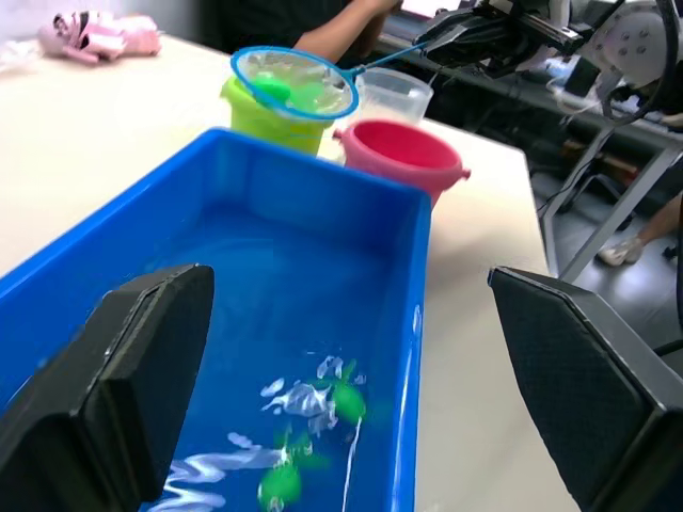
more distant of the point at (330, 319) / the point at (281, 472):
point at (330, 319)
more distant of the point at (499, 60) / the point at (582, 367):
point at (499, 60)
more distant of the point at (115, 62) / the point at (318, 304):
point at (115, 62)
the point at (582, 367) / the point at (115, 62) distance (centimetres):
81.8
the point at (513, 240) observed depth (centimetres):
49.4
